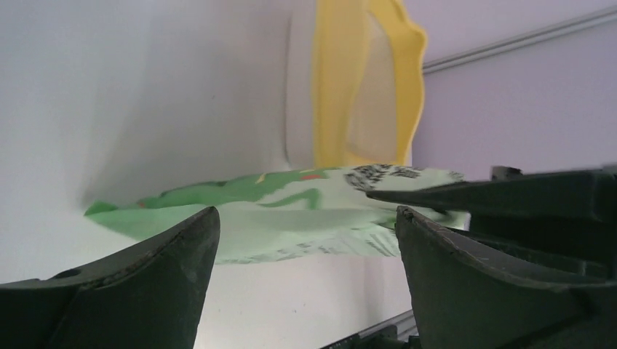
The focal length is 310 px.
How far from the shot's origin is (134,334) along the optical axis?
7.6cm

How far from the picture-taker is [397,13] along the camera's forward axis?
561 mm

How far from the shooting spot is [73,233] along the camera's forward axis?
26.1 cm

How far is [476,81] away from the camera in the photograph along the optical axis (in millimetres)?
919

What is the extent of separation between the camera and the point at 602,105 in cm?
73.8

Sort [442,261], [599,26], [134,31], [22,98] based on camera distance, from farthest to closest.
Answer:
[599,26] → [134,31] → [22,98] → [442,261]

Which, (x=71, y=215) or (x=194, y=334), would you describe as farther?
(x=71, y=215)

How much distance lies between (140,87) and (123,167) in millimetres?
83

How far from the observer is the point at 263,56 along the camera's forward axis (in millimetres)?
460

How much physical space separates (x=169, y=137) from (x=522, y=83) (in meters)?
0.915

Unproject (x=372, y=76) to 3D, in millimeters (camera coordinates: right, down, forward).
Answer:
(131, -207, 652)

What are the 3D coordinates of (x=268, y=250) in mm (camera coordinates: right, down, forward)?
(-31, 55, 228)

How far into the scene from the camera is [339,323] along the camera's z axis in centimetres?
56.6

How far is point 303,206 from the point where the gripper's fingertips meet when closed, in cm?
6.5

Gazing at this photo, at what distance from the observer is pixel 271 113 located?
46.4 cm

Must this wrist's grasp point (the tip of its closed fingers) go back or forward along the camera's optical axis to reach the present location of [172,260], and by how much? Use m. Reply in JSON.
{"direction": "back", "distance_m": 0.054}

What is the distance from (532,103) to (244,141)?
0.804 metres

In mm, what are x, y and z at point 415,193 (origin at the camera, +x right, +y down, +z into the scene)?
(66, 11, 194)

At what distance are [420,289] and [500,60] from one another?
99.6 cm

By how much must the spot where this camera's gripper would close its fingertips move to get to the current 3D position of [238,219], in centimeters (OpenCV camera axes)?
(-4.9, 1.3, 7.0)

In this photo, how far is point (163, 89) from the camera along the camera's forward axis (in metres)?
0.333

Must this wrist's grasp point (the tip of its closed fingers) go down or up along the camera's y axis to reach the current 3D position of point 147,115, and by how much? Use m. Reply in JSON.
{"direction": "up", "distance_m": 0.079}

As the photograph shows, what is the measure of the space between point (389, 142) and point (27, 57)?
539mm

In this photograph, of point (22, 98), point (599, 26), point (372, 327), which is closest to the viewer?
point (22, 98)

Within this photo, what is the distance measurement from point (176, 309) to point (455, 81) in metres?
1.044

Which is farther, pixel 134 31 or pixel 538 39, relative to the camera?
pixel 538 39

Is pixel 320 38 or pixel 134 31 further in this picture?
pixel 320 38
